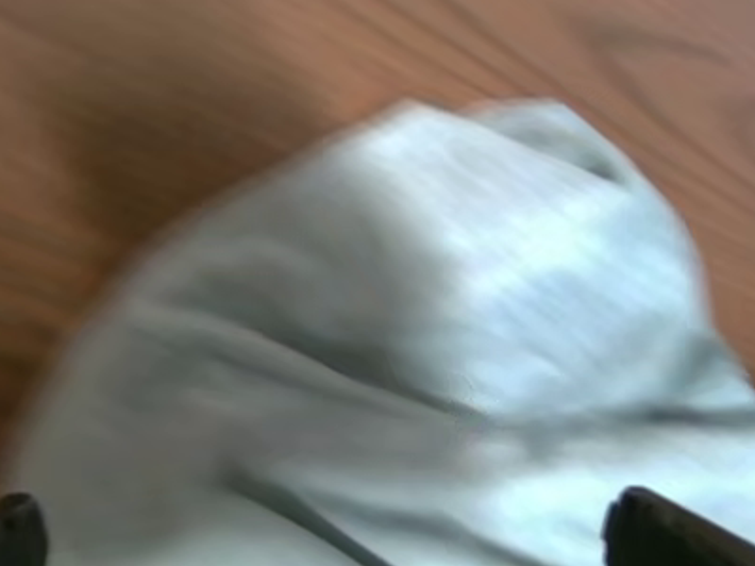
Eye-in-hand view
1. Given the gripper's current pointing direction, how far ahead of the fingertips is the cloth at (412, 334) (millimetres)? A rough figure will do. Digits only.
94
2. My fingers vs the cloth at (412, 334): how far apart, left to right (millimetres)? A rough figure will do. Digits only. Positive means right.
26
